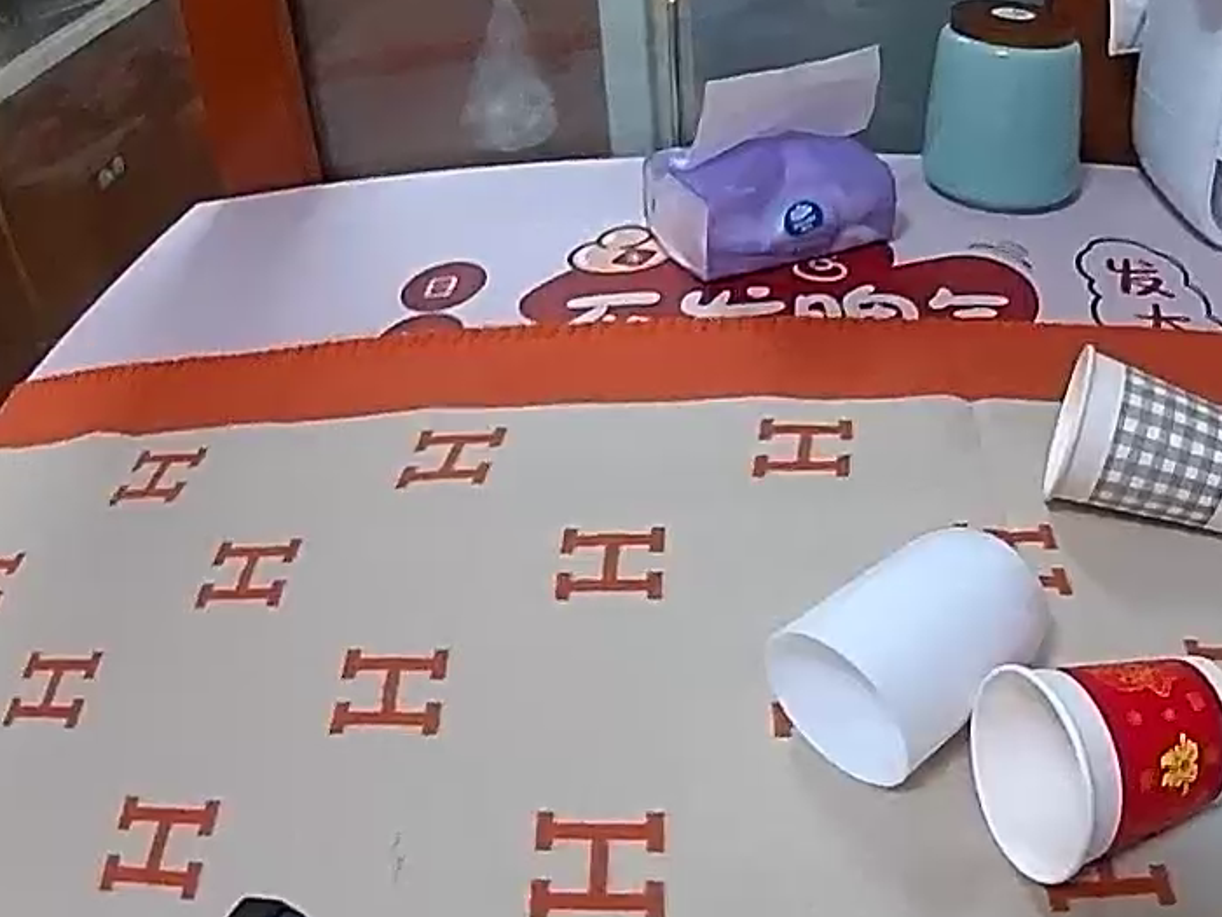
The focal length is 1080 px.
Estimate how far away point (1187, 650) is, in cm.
41.6
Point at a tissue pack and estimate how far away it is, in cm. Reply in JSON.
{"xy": [779, 199], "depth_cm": 61.1}
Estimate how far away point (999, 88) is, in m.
0.633
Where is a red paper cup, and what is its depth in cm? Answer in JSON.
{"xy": [1090, 760], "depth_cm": 30.4}
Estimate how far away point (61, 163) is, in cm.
80.9
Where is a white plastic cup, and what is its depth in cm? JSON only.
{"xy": [875, 673], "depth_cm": 34.0}
